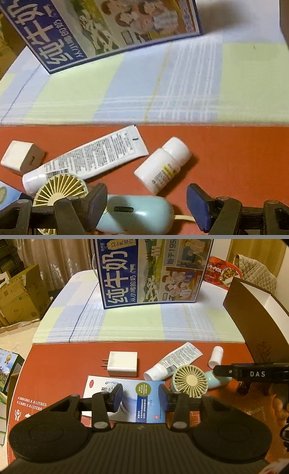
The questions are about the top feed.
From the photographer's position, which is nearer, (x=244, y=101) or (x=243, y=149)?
(x=243, y=149)

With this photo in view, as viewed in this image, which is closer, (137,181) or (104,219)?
(104,219)

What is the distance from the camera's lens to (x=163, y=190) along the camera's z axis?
0.189m

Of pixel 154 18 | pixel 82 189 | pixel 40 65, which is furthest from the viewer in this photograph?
pixel 40 65

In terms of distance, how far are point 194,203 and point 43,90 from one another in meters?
0.340

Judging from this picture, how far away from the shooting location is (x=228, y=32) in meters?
0.295

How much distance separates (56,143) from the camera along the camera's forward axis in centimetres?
27.4

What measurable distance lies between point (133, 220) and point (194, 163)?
7.7 cm

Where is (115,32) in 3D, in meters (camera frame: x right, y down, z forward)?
(-0.042, -0.124, 0.315)

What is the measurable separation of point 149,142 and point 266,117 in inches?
4.73

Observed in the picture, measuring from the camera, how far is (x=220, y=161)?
0.189 meters

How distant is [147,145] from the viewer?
0.742 feet

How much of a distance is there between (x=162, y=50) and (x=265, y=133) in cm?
18.7

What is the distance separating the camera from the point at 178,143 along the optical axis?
0.187 meters

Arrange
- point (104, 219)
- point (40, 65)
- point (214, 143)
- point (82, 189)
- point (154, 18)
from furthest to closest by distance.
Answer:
1. point (40, 65)
2. point (154, 18)
3. point (214, 143)
4. point (82, 189)
5. point (104, 219)

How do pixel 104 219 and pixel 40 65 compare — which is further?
pixel 40 65

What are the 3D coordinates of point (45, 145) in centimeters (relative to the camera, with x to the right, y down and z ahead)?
(-13.2, 3.6, 28.0)

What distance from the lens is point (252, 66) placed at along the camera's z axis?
243 mm

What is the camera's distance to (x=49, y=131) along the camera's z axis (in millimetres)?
295

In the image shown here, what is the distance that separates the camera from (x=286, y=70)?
22.2 centimetres

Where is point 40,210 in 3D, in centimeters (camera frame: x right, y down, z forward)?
(-4.3, 3.8, 8.2)

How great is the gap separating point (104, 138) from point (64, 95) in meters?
0.134

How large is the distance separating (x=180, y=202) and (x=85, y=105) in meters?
0.184
